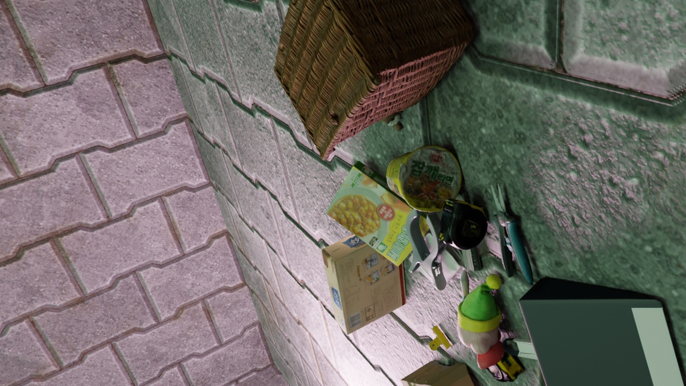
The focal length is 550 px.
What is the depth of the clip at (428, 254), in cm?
89.7
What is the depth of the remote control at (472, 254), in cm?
85.3
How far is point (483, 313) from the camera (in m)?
0.822
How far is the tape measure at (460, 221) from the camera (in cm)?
79.8
